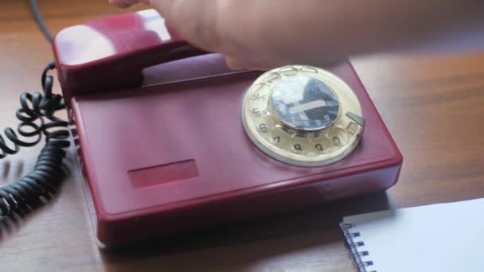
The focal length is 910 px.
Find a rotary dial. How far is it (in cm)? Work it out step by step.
Pixel: (302, 116)
Endpoints: (243, 100), (361, 130)
Size in pixels = √((361 - 243)² + (130 - 100)²) = 122 px
Physical size ≈ 7.4 cm
Distance from the camera = focal length × physical size / size in pixels = 910 × 7.4 / 122 = 55.2 cm
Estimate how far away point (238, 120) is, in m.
0.548
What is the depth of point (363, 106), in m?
0.566
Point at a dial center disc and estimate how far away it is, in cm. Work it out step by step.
Pixel: (305, 103)
Endpoints: (271, 92), (338, 114)
Size in pixels = √((338 - 271)² + (114 - 92)²) = 71 px
Physical size ≈ 4.3 cm
Distance from the camera = focal length × physical size / size in pixels = 910 × 4.3 / 71 = 55.1 cm
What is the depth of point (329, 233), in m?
0.546
